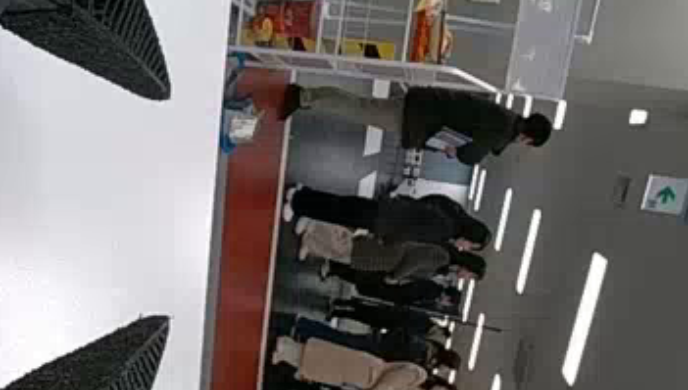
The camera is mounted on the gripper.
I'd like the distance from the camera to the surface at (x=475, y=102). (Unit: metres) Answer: Depth: 2.718m.
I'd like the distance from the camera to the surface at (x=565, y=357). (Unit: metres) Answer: Depth: 4.135m.
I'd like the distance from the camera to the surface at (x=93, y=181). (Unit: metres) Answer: Depth: 0.327m.
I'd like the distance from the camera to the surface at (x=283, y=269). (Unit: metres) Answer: Depth: 3.636m.
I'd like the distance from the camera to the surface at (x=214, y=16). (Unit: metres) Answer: Depth: 0.457m.
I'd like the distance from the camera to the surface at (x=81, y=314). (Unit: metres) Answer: Depth: 0.335m.
